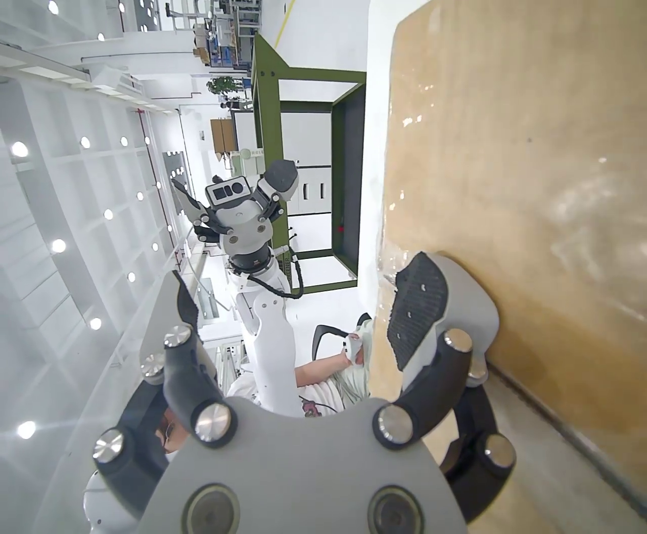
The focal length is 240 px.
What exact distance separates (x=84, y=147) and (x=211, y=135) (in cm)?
457.0

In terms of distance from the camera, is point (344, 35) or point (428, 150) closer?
point (428, 150)

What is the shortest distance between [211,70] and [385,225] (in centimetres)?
537.9

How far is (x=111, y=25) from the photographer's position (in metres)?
3.982

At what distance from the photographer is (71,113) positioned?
3706mm

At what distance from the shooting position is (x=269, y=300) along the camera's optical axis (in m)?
0.380

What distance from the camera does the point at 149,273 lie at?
5.633 metres

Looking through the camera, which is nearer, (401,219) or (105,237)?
(401,219)

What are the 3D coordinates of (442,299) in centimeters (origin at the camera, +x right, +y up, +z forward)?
(4.1, -1.4, 7.7)

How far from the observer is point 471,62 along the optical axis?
61mm

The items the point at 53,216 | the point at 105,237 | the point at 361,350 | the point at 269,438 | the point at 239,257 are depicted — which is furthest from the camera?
the point at 105,237

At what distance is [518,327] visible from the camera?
6.5cm

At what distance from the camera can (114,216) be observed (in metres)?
4.666

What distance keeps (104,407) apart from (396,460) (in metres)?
5.682

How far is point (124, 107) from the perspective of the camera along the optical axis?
503.8cm

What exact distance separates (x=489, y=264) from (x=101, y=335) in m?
5.885

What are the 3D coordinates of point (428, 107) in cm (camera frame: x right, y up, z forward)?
(3.9, 5.2, 8.1)

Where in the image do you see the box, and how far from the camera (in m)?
(516, 166), 0.056 m
